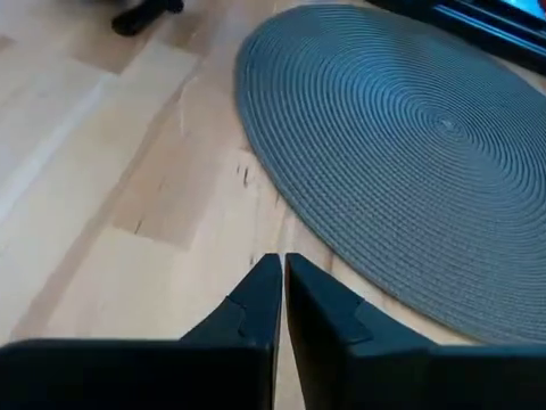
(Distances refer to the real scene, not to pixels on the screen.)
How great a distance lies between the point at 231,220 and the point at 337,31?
0.25m

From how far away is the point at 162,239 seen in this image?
185 millimetres

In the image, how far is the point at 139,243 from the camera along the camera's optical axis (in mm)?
181

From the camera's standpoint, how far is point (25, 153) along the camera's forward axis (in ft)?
0.62

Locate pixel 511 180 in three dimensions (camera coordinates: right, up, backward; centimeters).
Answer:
(19.0, 1.9, -30.5)

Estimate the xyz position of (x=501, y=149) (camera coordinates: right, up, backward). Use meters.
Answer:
(0.195, 0.047, -0.327)

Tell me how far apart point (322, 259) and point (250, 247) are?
4.2 centimetres

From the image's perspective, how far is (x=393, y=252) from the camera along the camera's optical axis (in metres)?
0.23

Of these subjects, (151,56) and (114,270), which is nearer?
(114,270)

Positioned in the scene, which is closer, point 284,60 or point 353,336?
point 353,336

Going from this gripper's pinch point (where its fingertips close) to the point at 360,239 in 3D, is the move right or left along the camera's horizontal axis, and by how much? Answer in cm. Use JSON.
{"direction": "right", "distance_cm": 4.8}

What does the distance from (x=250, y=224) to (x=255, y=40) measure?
181 mm

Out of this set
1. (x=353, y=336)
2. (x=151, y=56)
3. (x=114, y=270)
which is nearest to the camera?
(x=353, y=336)

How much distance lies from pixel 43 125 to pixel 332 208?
176mm

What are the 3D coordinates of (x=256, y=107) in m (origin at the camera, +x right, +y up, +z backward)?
(-0.012, 0.069, -0.262)

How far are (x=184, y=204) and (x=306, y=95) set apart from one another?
0.14m

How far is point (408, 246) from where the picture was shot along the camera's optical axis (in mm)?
232

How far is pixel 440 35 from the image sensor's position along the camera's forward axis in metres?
0.42

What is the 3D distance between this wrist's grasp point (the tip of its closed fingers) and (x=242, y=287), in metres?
0.03

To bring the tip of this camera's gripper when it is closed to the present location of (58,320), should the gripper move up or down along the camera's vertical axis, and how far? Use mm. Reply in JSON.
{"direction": "down", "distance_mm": 29}

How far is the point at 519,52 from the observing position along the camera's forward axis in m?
0.44

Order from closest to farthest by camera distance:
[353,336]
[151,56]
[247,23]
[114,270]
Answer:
[353,336], [114,270], [151,56], [247,23]

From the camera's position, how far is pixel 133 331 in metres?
0.16

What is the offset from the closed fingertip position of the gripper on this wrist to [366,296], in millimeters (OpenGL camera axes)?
(48, -30, -94)

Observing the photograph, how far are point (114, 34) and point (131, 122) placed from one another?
89 millimetres

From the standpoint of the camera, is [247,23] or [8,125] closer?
[8,125]

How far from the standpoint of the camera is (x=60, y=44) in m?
0.24
